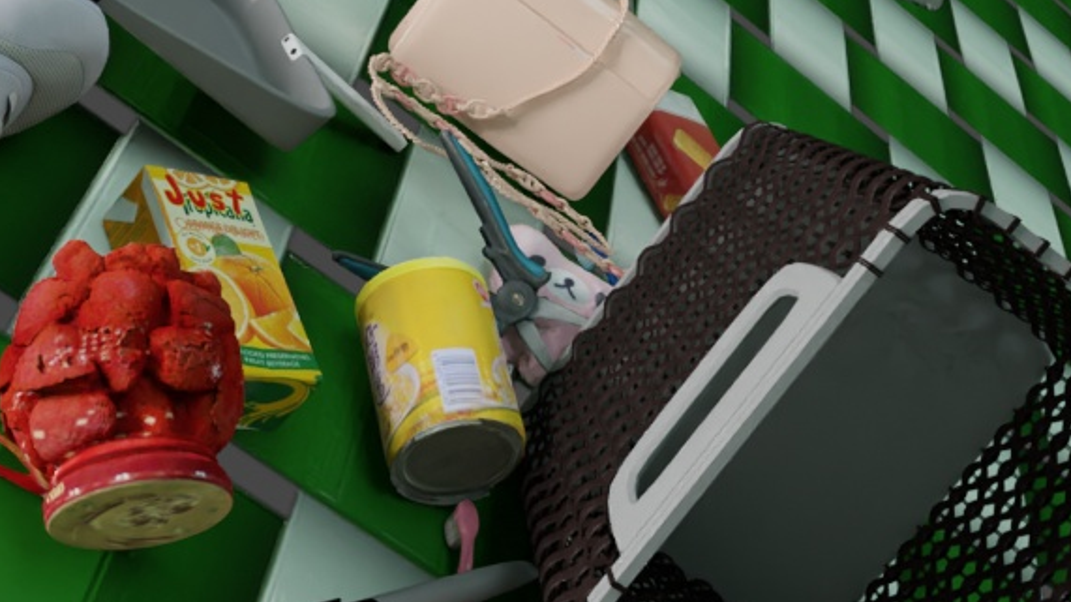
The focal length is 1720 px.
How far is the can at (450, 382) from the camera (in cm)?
82.5
